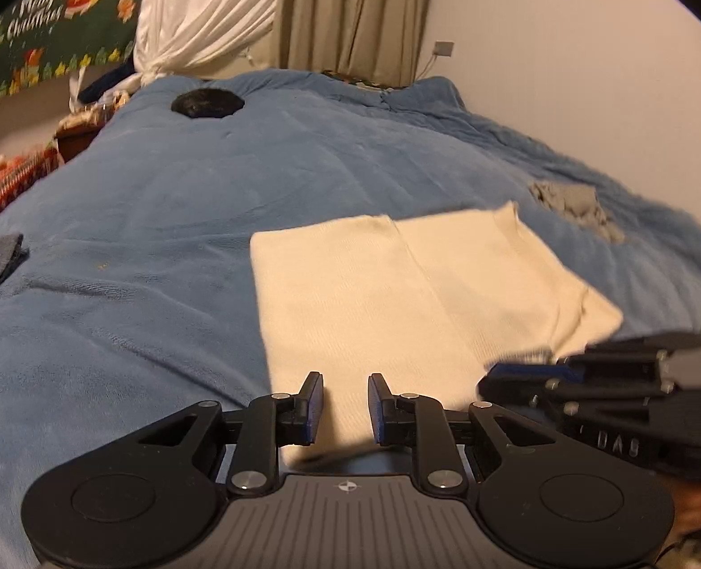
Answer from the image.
Question: When you look at this photo, can you tell me which of the two, the spot at pixel (299, 271) or the curtains at (348, 34), is positioned farther away from the camera that took it?
Answer: curtains at (348, 34)

Question: How far does the folded cream knit garment at (392, 297) lie from the point of view of this shot? [cm]
Answer: 23.2

Question: Depth-wise, which is further back, the blue fleece blanket at (170, 208) or the sweater at (370, 297)?
Answer: blue fleece blanket

Question: Given the spot at pixel (123, 512) and the spot at pixel (191, 316), return the one farther from the camera.
Answer: spot at pixel (191, 316)

Question: i need the depth for the spot at pixel (85, 318)
[cm]
Answer: 18.1

